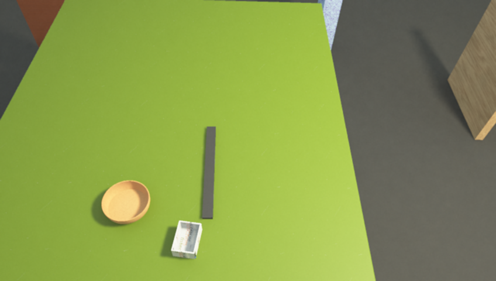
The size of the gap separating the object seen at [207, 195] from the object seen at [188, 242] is 2.6 centimetres.
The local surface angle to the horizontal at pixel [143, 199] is 0°.
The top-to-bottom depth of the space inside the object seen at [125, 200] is 2.7 centimetres.
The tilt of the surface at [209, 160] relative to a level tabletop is 0°.
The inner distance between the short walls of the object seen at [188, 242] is 6.7 centimetres.
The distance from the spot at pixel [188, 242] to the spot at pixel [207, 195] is 12.7 centimetres.
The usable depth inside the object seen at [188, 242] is 2.7 centimetres.
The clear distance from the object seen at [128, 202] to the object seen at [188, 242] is 8.6 centimetres.
